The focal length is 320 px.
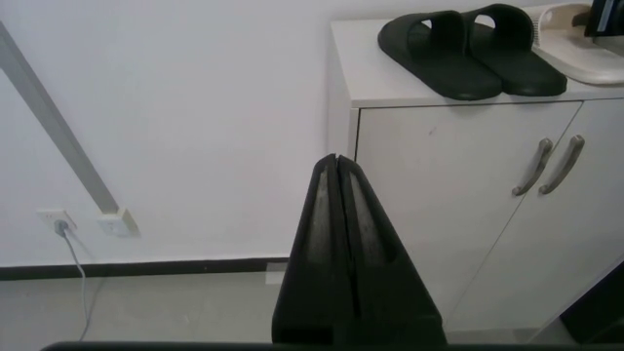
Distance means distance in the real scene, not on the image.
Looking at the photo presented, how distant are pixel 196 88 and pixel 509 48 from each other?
447mm

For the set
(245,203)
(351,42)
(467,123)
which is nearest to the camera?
(467,123)

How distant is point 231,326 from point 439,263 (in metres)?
0.556

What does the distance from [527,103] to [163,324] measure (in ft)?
2.866

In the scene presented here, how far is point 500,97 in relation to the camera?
0.289 meters

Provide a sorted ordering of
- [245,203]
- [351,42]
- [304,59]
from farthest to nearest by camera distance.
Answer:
[245,203]
[304,59]
[351,42]

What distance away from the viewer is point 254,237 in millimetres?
798

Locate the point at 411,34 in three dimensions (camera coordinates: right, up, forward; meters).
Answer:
(0.111, 0.160, 0.349)

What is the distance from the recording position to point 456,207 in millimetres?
388

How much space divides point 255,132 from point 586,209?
1.672 ft

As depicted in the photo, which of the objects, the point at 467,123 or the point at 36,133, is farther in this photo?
the point at 36,133

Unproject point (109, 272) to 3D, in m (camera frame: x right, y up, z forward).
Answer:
(-0.550, -0.254, 0.864)

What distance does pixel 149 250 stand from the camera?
0.815 metres

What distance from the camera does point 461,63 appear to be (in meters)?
0.305

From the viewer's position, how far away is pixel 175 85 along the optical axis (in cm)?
52.6

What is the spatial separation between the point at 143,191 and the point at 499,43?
2.225ft

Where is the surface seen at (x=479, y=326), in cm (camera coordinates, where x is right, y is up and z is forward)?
(34.6, -30.2, 65.1)

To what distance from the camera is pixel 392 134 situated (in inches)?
12.06

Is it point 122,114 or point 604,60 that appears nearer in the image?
point 604,60

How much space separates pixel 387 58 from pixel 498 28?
0.131 m

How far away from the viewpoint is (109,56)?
1.617ft

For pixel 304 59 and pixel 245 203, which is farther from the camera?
pixel 245 203

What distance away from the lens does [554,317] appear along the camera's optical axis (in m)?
0.625
